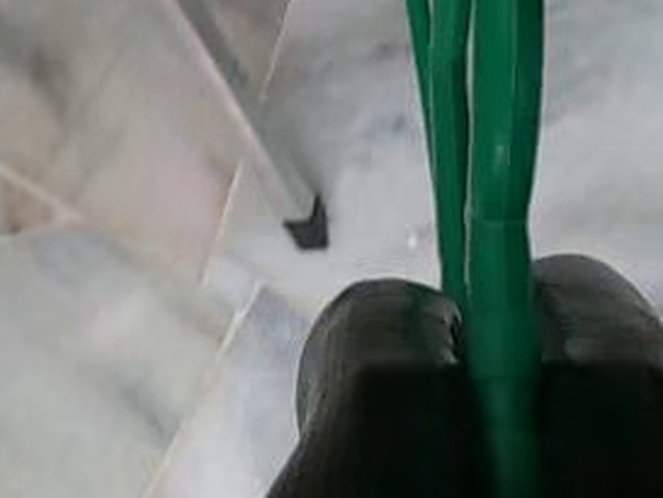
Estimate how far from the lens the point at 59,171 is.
About 72.7cm.
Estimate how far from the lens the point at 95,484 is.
About 72.4cm.
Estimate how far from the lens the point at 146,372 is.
About 70.7cm.
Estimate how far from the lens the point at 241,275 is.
About 68.0cm.
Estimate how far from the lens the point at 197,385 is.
About 69.4cm.
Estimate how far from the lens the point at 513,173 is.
About 7.7cm.
